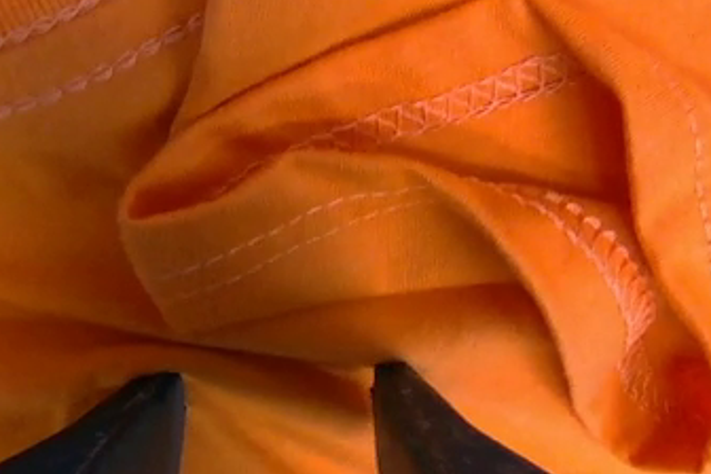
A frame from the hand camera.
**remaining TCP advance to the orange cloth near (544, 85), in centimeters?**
about 2.2cm

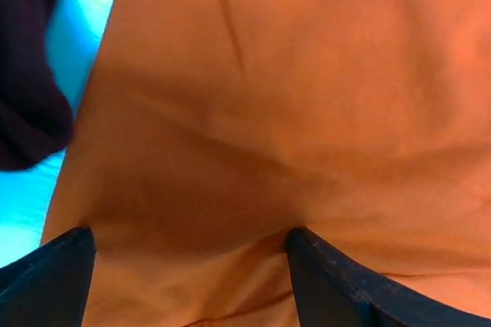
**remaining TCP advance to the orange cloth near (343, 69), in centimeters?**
about 2.5cm

